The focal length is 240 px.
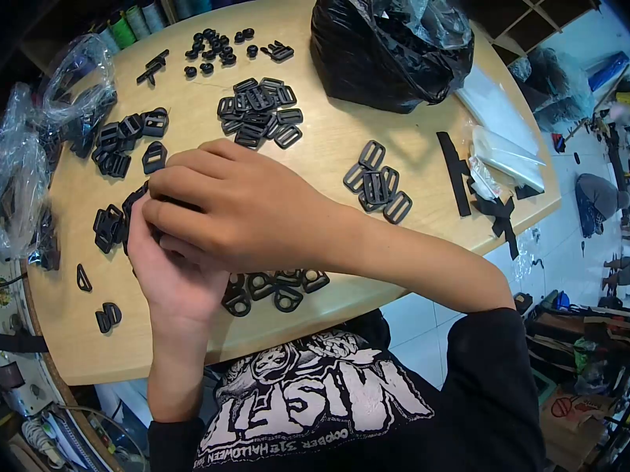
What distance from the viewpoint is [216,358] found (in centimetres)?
26.3

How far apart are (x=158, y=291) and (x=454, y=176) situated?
391mm

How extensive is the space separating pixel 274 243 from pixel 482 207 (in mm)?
344

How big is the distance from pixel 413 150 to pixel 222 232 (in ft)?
0.948

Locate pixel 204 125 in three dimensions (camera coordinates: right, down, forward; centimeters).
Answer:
(-14.6, -14.5, 27.1)

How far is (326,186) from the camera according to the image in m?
0.286

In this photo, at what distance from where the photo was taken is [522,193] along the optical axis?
33.9 centimetres

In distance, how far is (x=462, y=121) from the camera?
0.327 meters

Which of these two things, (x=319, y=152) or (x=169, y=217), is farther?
(x=319, y=152)

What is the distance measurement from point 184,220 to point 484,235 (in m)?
0.400

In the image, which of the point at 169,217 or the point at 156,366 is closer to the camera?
the point at 169,217

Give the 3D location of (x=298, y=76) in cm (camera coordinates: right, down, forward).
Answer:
(-2.6, -23.2, 29.6)

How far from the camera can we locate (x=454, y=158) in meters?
0.318

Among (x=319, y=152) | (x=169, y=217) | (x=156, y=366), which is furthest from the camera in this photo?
(x=319, y=152)

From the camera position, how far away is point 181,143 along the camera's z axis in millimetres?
266

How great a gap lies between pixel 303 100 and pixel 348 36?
0.361ft

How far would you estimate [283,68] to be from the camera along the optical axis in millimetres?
292

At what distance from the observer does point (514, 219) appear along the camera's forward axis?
33.8 centimetres

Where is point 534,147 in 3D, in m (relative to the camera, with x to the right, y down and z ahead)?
(0.488, -0.208, 0.347)

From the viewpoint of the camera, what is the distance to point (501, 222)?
0.329 m

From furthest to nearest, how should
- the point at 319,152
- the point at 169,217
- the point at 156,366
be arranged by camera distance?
1. the point at 319,152
2. the point at 156,366
3. the point at 169,217

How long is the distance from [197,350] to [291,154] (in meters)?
0.237
